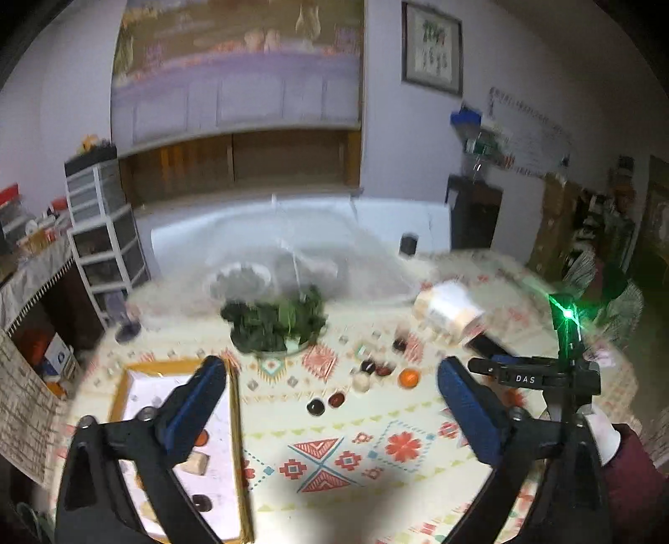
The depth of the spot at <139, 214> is 1.24 m.
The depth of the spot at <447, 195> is 1.64 m.
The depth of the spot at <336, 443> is 0.33 m.
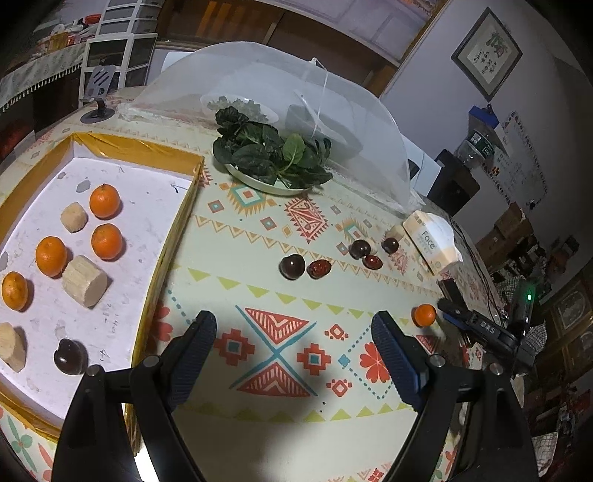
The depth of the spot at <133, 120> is 0.30 m.
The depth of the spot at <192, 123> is 0.37 m.
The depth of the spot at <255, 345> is 0.19 m.
